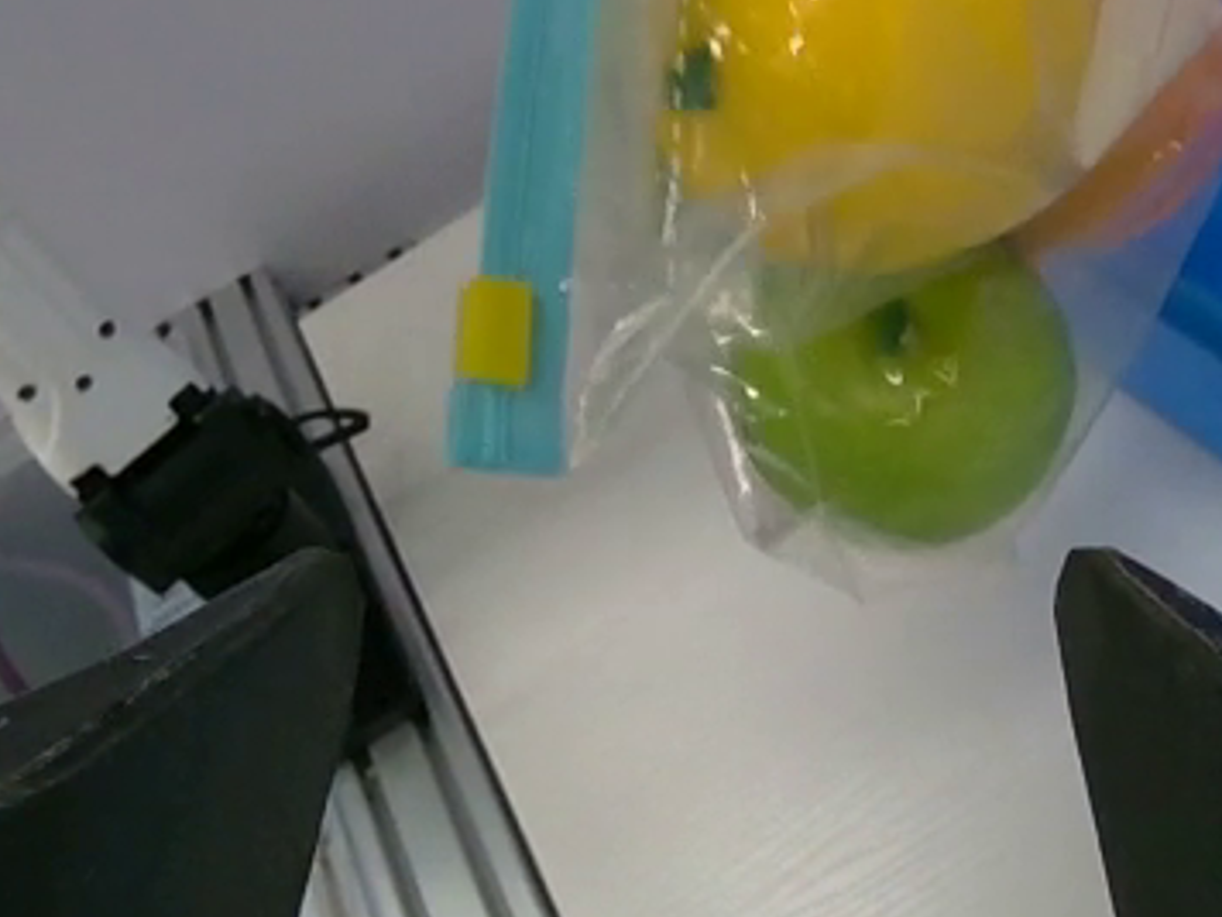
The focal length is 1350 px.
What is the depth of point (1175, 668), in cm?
11.3
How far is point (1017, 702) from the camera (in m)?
0.487
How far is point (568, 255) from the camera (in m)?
0.194
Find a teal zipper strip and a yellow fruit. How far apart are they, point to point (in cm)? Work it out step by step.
Teal zipper strip: at (499, 427), depth ≈ 19.0 cm
Yellow fruit: at (887, 15), depth ≈ 20.6 cm
Difference across the image ≈ 8.4 cm
Depth difference = 20.6 − 19.0 = 1.6 cm
Distance = √(difference across the image² + depth difference²) = √(8.4² + 1.6²) = 8.6 cm
